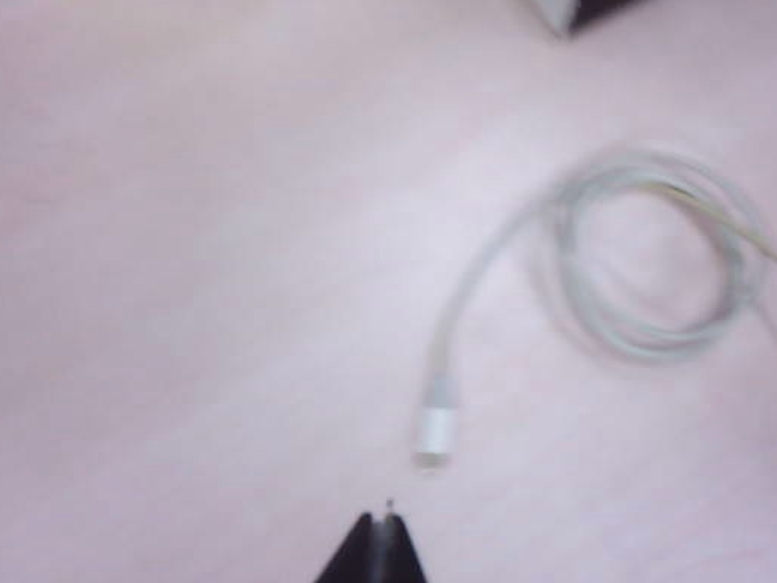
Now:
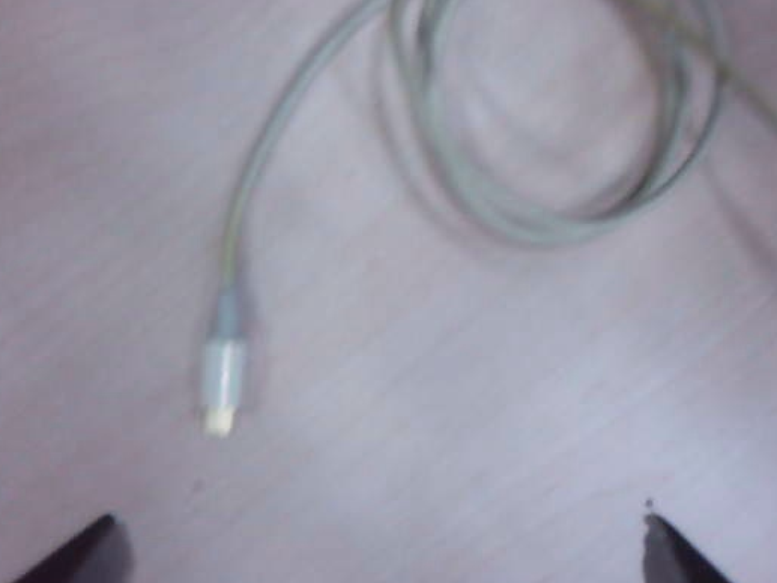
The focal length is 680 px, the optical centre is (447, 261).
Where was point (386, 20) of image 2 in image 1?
[542, 222]
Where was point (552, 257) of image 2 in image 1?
[656, 372]
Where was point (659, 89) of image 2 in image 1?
[721, 263]
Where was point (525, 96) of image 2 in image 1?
[631, 266]
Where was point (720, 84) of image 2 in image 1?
[763, 260]
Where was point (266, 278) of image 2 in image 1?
[469, 374]
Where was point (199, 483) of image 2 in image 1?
[420, 511]
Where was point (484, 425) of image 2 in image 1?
[614, 492]
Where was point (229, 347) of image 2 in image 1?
[443, 413]
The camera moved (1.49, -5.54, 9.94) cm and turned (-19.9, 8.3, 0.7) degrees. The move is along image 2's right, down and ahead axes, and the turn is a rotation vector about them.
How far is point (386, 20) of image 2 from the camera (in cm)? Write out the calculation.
Match in image 1: (542, 222)
Lens distortion: small
Corrected for the turn = (542, 222) rotated by (19.9, -8.3, -0.7) degrees = (444, -30)
Parallax in x = 444 - 386 = 58 px
Pixels from centre = 444 - 447 = -3 px
Depth = (focal length × move right - pixels from centre × move ahead) / parallax = (680 × 1.49 - (-3) × 9.94) / 58 = (1013.2 - (-29.82)) / 58 = 1043.02 / 58 = 18.0 cm
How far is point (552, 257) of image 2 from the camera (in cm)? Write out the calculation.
Match in image 1: (656, 372)
Lens distortion: small
Corrected for the turn = (656, 372) rotated by (19.9, -8.3, -0.7) degrees = (552, 131)
Parallax in y = 131 - 257 = -126 px
Pixels from centre = 131 - 261 = -130 px
Depth = (focal length × move down - pixels from centre × move ahead) / parallax = (680 × (-5.54) - (-130) × 9.94) / (-126) = (-3767.2 - (-1292.2)) / (-126) = -2475 / (-126) = 19.6 cm
